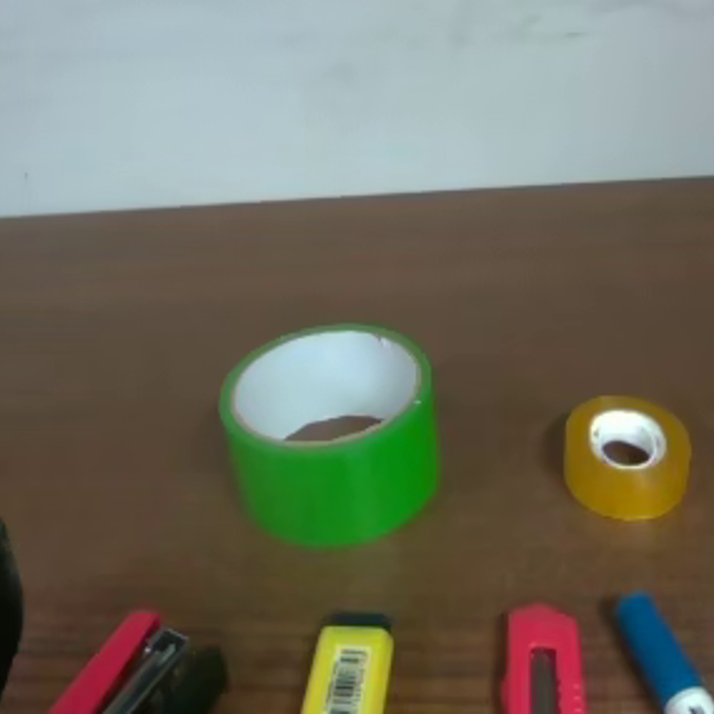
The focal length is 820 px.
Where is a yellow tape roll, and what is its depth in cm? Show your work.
Position in the image: (630, 449)
Endpoints: (564, 458), (690, 458)
Span in pixels = 690 - 564 = 126 px
True span: about 5.0 cm
Depth = focal length * true span / span in pixels = 820 * 5.0 / 126 = 32.5 cm
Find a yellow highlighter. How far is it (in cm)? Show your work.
Position in the image: (334, 672)
Endpoints: (311, 663), (389, 663)
Span in pixels = 389 - 311 = 78 px
True span: about 2.6 cm
Depth = focal length * true span / span in pixels = 820 * 2.6 / 78 = 27.3 cm
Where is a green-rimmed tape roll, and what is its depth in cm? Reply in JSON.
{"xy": [334, 489], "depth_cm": 31.4}
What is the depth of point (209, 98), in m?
0.607
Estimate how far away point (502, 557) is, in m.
0.316
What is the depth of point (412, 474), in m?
0.330
